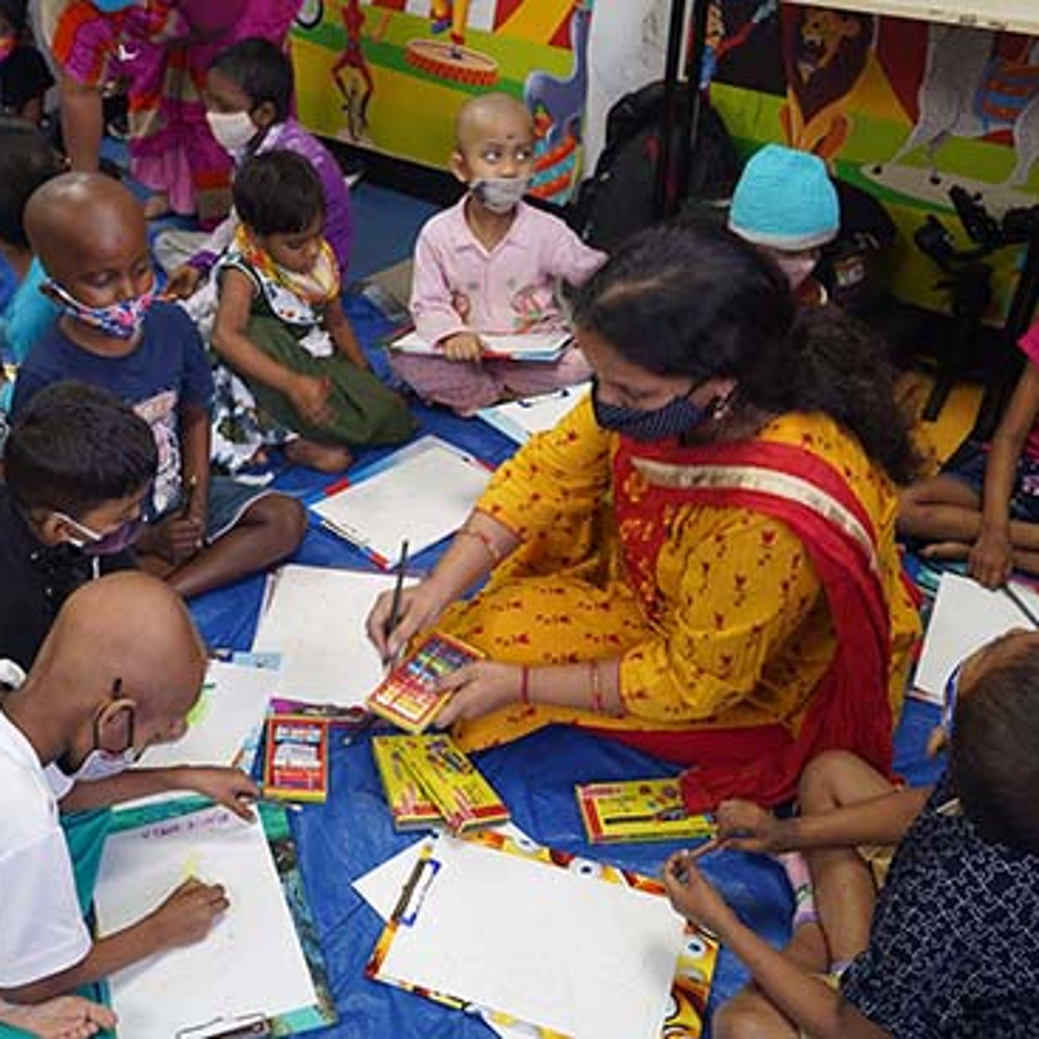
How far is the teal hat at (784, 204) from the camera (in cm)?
251.4
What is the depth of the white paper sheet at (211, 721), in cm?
209.0
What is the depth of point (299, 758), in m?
2.020
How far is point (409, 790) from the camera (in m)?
1.945
